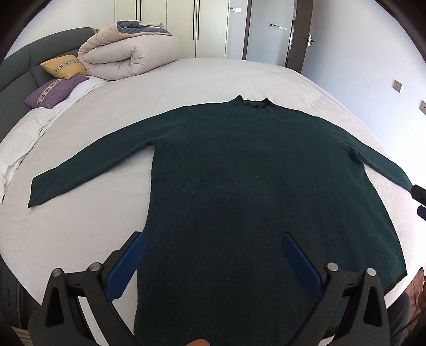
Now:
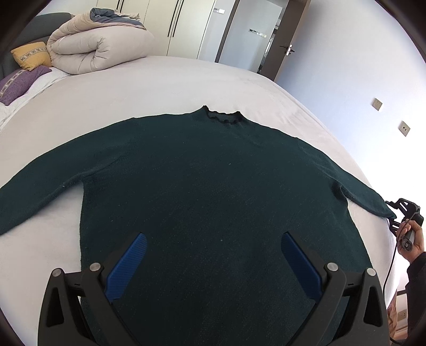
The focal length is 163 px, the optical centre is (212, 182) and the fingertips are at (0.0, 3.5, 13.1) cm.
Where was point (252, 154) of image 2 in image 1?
[279, 127]
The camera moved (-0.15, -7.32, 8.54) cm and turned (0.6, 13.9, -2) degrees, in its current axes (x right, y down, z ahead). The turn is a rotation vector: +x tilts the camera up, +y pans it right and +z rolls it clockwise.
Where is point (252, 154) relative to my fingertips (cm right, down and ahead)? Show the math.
Same point in image 1: (279, 127)
Lens distortion: too large to triangulate
Depth ≈ 30.4 cm
Right of the camera ≈ 7.7 cm
Down from the camera ≈ -5.5 cm
From the fingertips = (right, down, depth) - fingertips = (7.7, -5.5, 30.4) - (0.0, 3.5, 13.1) = (7.7, -9.0, 17.3) cm
Between the fingers? no
